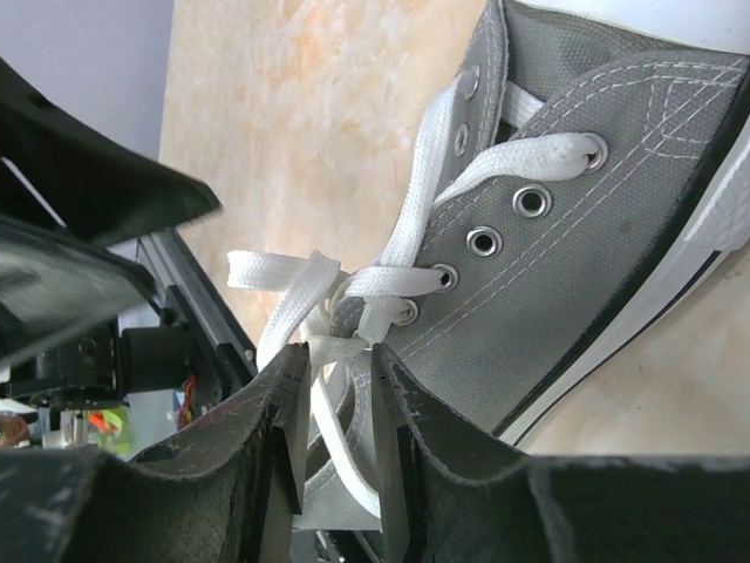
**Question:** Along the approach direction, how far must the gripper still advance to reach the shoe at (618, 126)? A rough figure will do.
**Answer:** About 18 mm along the axis.

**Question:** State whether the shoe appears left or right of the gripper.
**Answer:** Right!

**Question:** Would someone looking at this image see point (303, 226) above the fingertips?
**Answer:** Yes.

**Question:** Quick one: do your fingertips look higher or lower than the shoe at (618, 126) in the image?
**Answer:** The fingertips are lower in the image.

